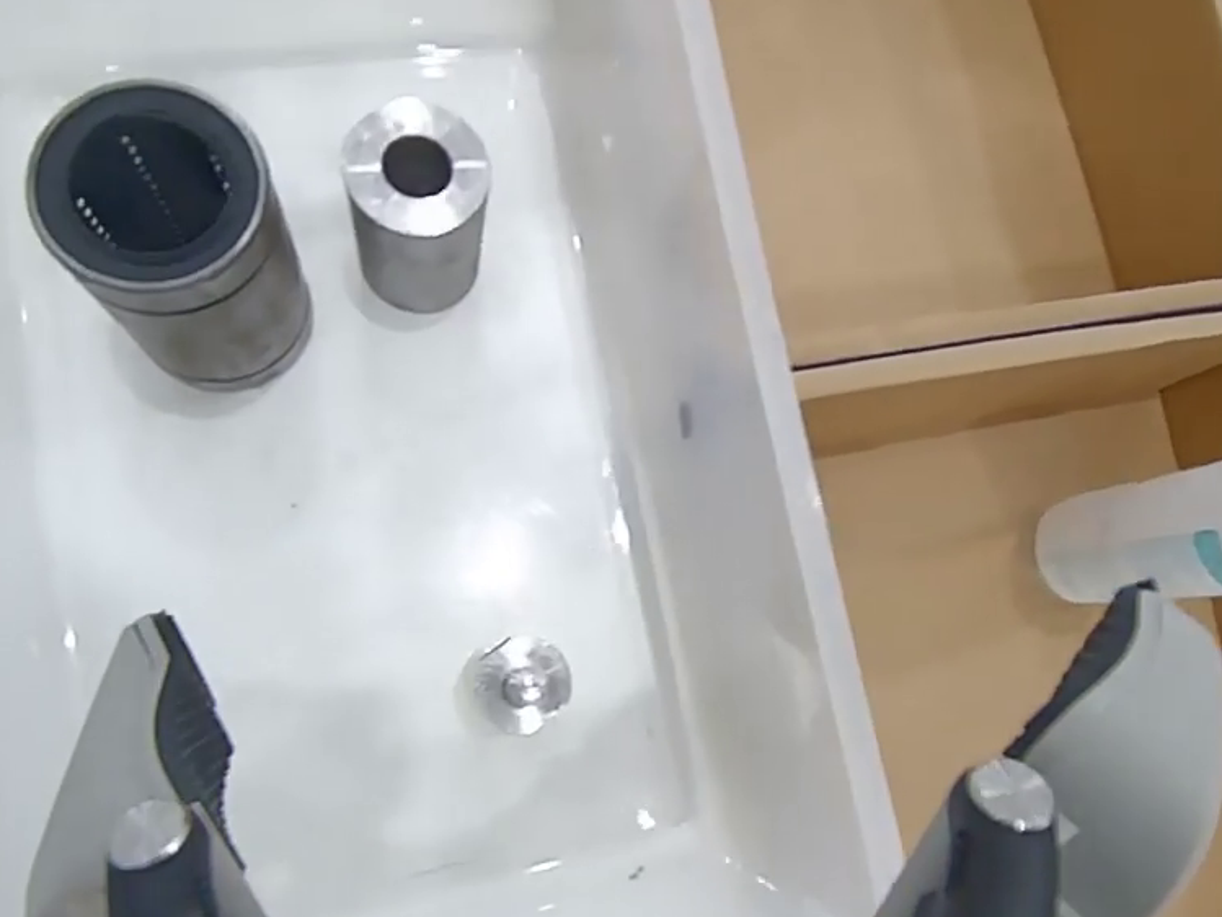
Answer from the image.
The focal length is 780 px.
Tell me how wide the steel bushing @ (x=413, y=211) is. Use a full sentence.
Answer: The steel bushing @ (x=413, y=211) has a width of 1.4 inches.
How far off is the bin @ (x=736, y=389) from whoever took this picture? Use a full sentence.
Answer: In this image, the depth of the bin @ (x=736, y=389) is roughly 7.0 inches.
Tell me how far into the scene the steel bushing @ (x=413, y=211) sits, measured from the camera. Use a full sentence.
Answer: From the viewpoint of this photo, the steel bushing @ (x=413, y=211) is 7.9 inches away.
What's the physical length of the steel bushing @ (x=413, y=211)? Use a full sentence.
Answer: The estimate for the length of the steel bushing @ (x=413, y=211) is 2.3 inches.
